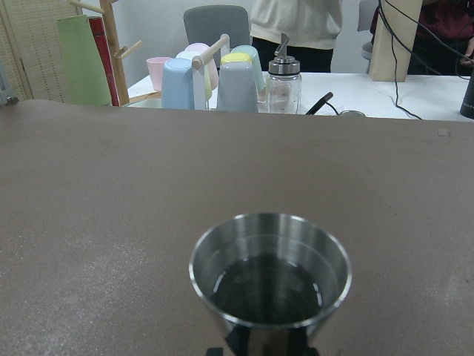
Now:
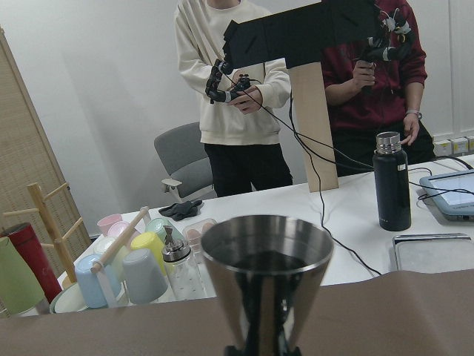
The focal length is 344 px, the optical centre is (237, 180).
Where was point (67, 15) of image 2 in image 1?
out of view
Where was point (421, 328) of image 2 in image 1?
out of view
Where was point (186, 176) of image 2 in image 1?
hidden
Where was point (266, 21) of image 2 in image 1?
out of view
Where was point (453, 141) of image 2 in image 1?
out of view
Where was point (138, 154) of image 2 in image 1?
[158, 30]
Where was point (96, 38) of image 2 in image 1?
out of view
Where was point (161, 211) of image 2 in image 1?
hidden
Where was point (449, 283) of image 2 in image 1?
out of view
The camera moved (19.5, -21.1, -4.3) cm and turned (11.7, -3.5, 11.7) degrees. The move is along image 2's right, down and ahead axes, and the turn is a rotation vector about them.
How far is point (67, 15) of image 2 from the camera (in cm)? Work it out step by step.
In image 1: out of view, so can't triangulate
Depth ≈ 221.1 cm
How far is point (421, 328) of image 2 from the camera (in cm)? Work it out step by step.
In image 1: out of view, so can't triangulate
Depth ≈ 41.5 cm
